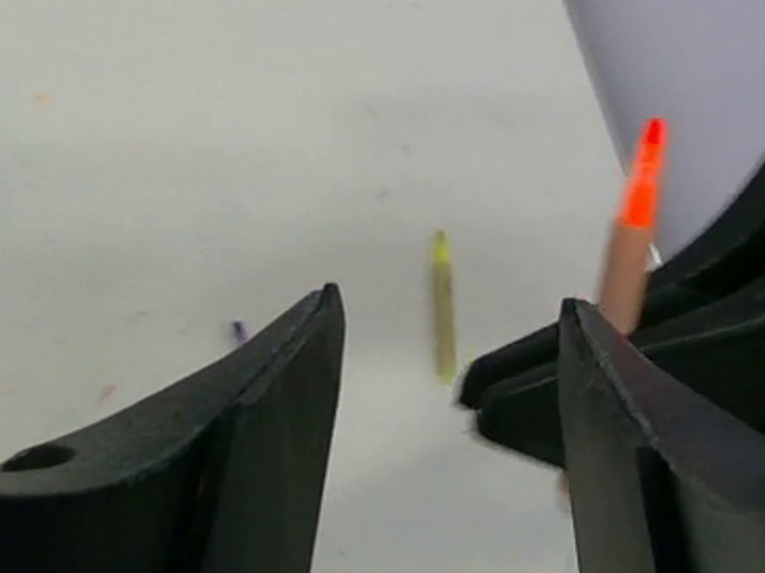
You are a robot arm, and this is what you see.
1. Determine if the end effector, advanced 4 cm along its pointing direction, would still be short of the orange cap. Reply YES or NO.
YES
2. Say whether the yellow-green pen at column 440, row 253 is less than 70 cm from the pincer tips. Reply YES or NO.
YES
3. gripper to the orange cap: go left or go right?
right
